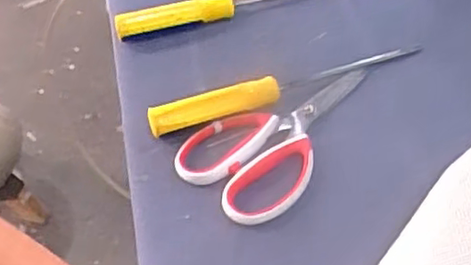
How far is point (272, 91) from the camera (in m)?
0.53
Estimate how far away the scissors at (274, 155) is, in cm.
51.5
